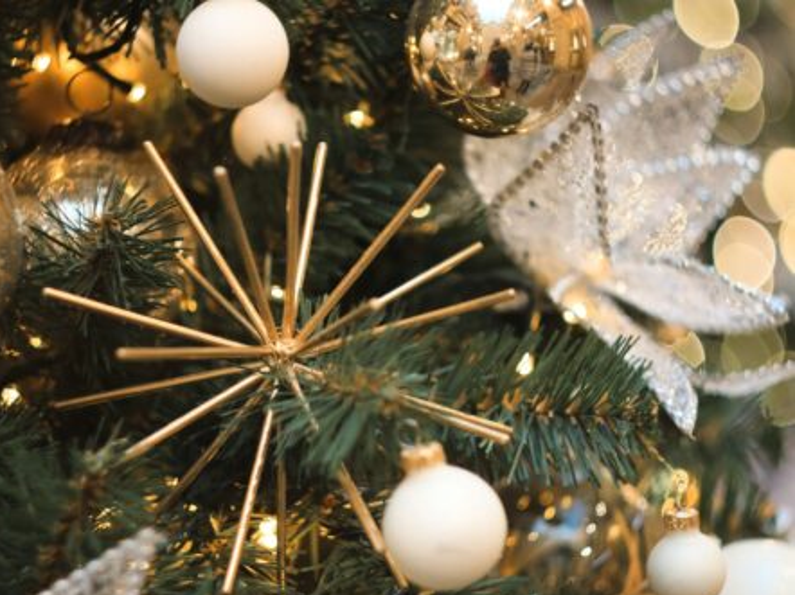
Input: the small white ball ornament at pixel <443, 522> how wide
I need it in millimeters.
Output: 44mm
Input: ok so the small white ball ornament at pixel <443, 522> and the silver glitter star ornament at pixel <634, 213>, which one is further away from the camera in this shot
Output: The silver glitter star ornament is the more distant one.
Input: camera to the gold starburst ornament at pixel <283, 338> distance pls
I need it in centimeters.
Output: Roughly 54.2cm.
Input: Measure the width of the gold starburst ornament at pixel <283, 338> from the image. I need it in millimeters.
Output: I'd estimate 161mm.
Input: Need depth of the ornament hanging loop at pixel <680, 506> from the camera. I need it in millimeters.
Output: Roughly 609mm.
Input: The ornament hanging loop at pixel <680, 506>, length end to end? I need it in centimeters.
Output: Roughly 2.2cm.
